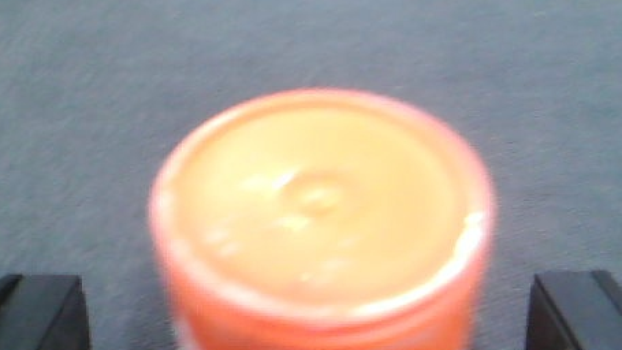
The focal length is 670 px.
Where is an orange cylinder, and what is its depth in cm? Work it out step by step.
Pixel: (320, 219)
Edges: (167, 284), (480, 284)
Apparent span = 480 - 167 = 313 px
Actual span ≈ 4.2 cm
Distance = focal length · actual span / apparent span = 670 · 4.2 / 313 = 9.0 cm
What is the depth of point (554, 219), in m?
0.20
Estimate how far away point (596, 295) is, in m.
0.10
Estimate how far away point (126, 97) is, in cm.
23.9
